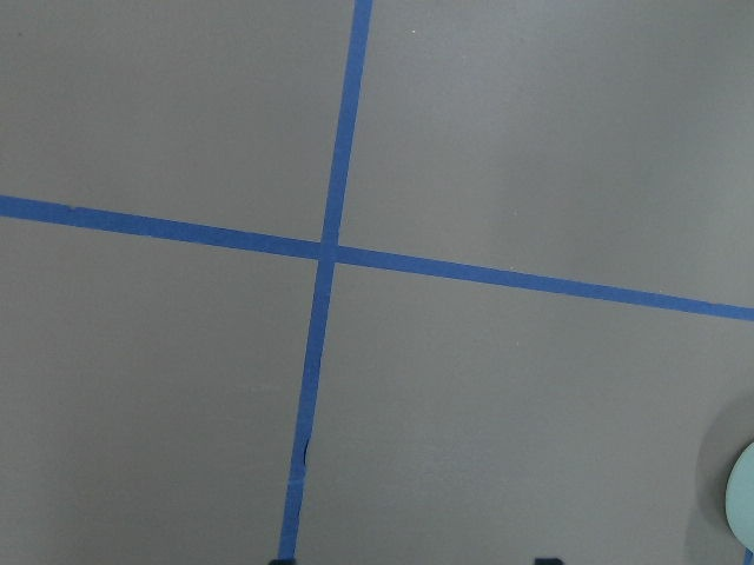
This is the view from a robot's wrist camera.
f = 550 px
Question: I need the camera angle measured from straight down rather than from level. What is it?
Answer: 19°.

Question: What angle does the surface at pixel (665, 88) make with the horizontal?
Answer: 0°.

